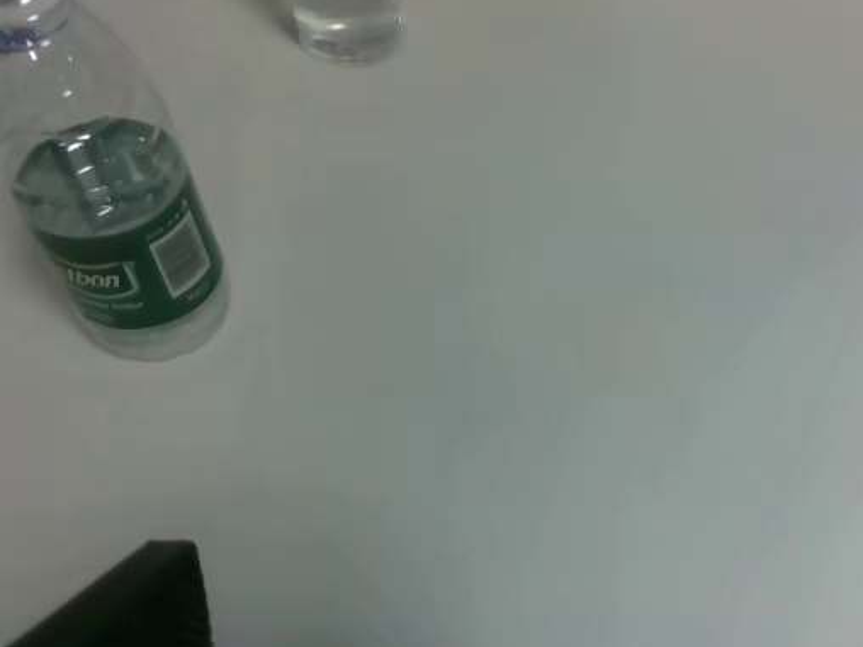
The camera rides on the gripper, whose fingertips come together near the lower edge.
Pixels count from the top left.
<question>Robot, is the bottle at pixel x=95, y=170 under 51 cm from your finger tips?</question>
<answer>yes</answer>
